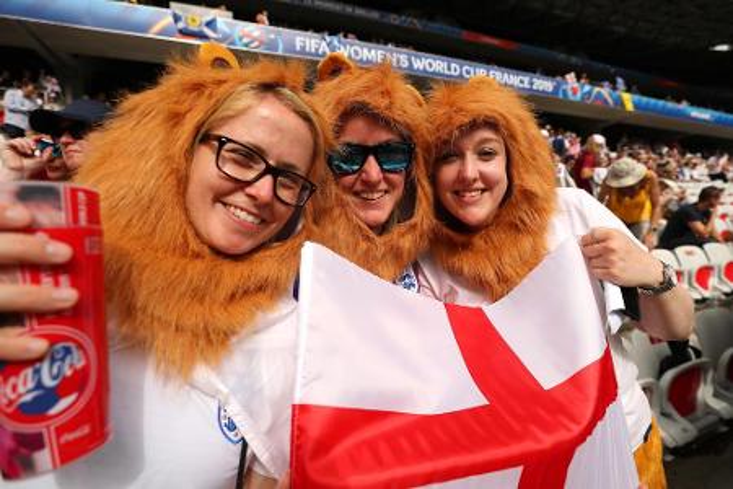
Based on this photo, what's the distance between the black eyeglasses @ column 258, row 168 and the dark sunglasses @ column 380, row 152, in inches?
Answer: 12.1 inches
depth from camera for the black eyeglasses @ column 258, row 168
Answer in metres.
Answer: 0.705 metres
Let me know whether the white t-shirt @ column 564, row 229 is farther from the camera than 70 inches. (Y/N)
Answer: N
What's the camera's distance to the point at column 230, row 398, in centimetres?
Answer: 63.4 centimetres
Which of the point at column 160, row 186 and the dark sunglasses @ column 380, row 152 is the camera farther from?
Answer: the dark sunglasses @ column 380, row 152
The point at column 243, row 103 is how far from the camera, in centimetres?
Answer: 69.9 centimetres
